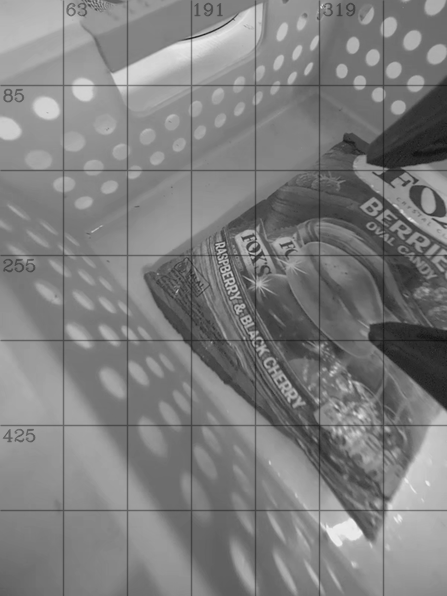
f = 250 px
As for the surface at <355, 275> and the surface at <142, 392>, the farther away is the surface at <355, 275>.
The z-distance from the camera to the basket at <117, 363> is 8.5 centimetres.
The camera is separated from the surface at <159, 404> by 8.8 centimetres.
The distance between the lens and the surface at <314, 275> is 12.3 centimetres.
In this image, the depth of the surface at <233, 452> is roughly 11.3 centimetres.
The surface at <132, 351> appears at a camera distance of 10.2 centimetres.
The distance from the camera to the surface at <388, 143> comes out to 6.8 centimetres.
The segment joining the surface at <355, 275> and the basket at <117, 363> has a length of 10.5 centimetres.
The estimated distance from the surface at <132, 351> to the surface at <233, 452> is 5.7 centimetres.
